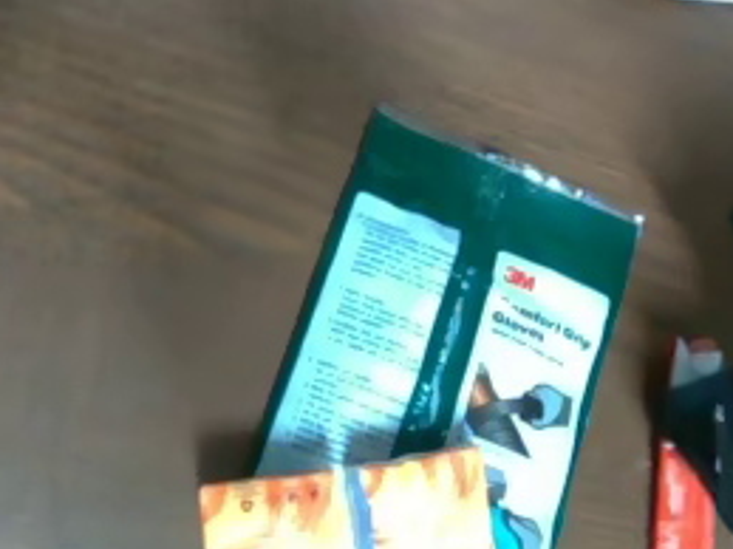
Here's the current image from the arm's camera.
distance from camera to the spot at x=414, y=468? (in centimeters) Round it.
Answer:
Depth: 35 cm.
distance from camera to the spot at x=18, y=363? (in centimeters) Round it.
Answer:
Depth: 37 cm.
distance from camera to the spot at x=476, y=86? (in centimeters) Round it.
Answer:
Depth: 45 cm.
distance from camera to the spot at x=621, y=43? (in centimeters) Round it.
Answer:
Depth: 48 cm.
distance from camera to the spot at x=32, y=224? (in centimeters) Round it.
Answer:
Depth: 38 cm.
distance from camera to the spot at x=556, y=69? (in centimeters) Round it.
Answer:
Depth: 47 cm.
